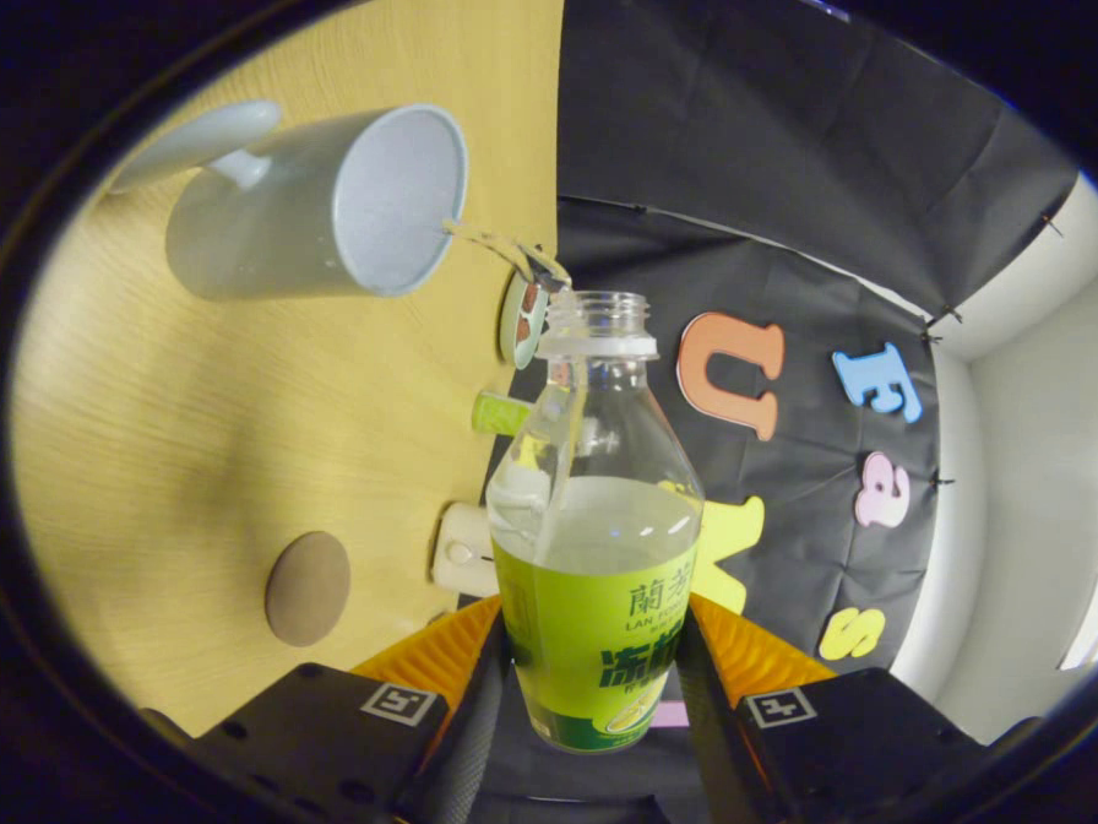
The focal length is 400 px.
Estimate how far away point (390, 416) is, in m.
0.37
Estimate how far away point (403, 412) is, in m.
0.40
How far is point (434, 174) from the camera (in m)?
0.11
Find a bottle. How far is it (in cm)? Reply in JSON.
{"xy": [592, 491], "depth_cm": 9.4}
